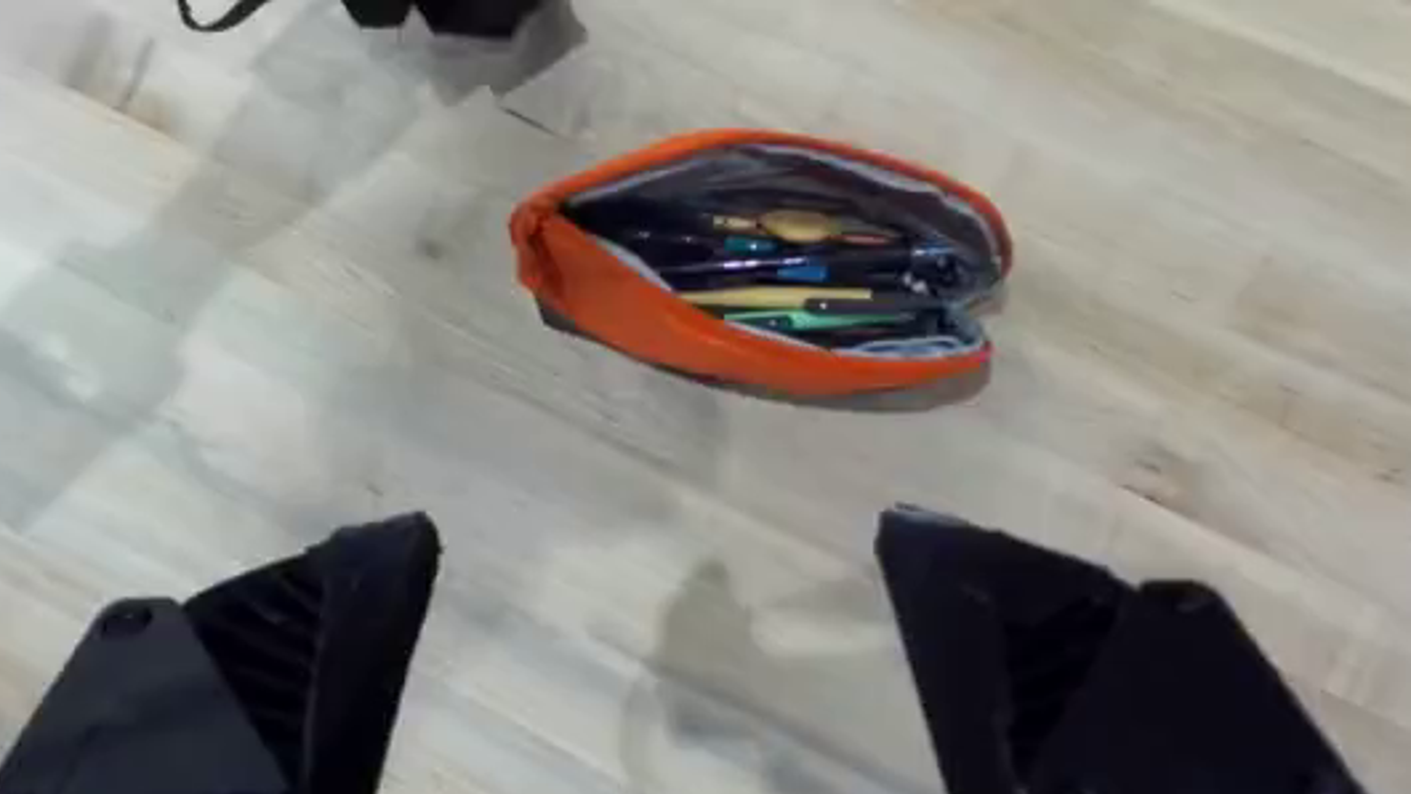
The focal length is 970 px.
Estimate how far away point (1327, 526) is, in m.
0.456
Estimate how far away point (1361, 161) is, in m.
0.468
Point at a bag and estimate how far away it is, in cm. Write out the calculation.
Location: (770, 262)
Edges: (515, 209), (991, 311)
Apparent size = √((991 − 515)² + (311 − 209)²) = 487 px
Real size ≈ 23.7 cm
Distance from the camera = focal length × real size ÷ apparent size = 970 × 23.7 ÷ 487 = 47.2 cm
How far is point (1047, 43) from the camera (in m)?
0.489
